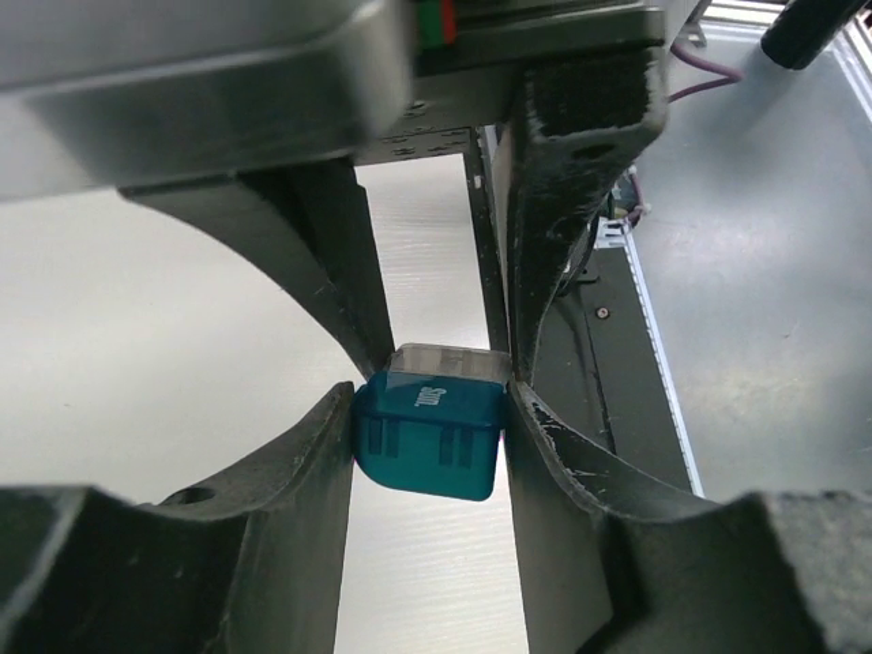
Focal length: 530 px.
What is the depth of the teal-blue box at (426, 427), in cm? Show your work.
Real size ≈ 3.3 cm
Endpoints: (418, 491), (434, 376)
Size in pixels = √((434 - 418)² + (491 - 376)²) = 116 px
Depth = focal length · real size / size in pixels = 530 · 3.3 / 116 = 15.1 cm
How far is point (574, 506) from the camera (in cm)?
7.3
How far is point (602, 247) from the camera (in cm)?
50.6
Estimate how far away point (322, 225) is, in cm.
12.6
